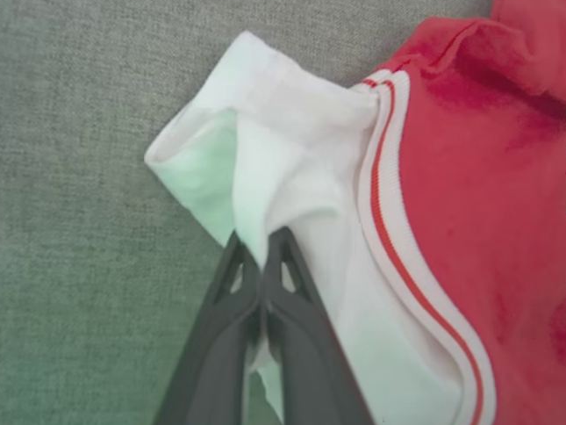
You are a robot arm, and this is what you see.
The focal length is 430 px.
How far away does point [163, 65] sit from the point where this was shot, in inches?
4.7 inches
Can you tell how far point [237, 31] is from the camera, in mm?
129 millimetres
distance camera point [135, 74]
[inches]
4.6 inches
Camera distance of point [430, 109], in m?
0.149 metres
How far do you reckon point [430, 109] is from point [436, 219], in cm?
3.8 centimetres
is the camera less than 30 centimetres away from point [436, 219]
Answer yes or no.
Yes
